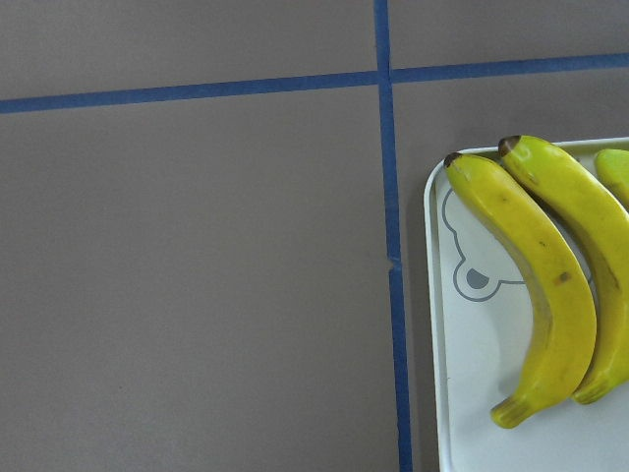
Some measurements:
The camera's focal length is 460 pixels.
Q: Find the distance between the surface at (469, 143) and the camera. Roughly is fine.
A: About 0.33 metres.
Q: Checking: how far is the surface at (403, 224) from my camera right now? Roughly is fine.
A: About 0.34 metres.
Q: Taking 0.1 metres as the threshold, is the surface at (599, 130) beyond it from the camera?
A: Yes.
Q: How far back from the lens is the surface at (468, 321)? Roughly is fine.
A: About 0.34 metres.
